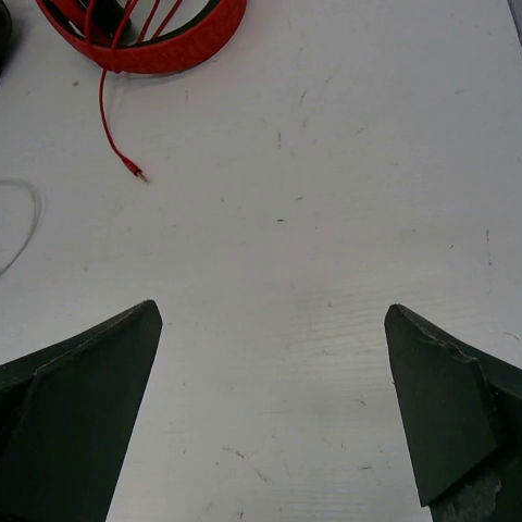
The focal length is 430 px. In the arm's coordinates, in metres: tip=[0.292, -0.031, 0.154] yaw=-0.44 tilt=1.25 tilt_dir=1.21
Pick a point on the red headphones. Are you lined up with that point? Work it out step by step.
Red headphones: pixel (182, 49)
Going straight down, the gripper lands at: (331, 365)
Offset right in the image ≈ -0.114 m
Offset up in the image ≈ 0.259 m
Image right, in the arm's axes = (cos(yaw), sin(yaw)) = (cos(-0.44), sin(-0.44)) = (0.905, -0.426)
Image up, in the arm's axes = (-sin(yaw), cos(yaw)) = (0.426, 0.905)
Move = offset right × image right + offset up × image up = -0.114 × (0.905, -0.426) + 0.259 × (0.426, 0.905) = (0.007, 0.283) m
Target = tip + move = (0.292, -0.031) + (0.007, 0.283) = (0.299, 0.252) m
Length of the move = √(0.007² + 0.283²) = 0.283 m
Lined up (within 0.02 m)? 0.283 ≥ 0.02, so no
